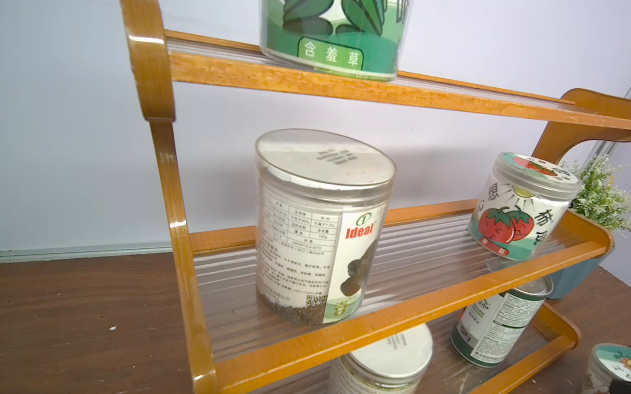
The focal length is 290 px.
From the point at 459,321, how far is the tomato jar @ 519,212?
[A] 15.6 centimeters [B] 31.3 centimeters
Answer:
A
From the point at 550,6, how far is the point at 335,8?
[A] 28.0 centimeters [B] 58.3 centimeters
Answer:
B
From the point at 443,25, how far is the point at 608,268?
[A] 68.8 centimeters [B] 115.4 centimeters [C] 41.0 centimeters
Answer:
A
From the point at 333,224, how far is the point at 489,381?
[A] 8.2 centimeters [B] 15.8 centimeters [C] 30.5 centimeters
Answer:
C
